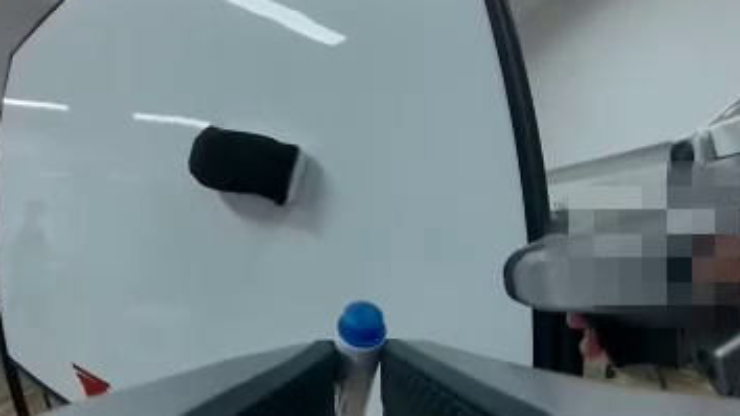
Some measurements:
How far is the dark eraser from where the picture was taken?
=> Around 27.3 cm.
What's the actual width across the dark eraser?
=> Around 5.5 cm, I'd say.
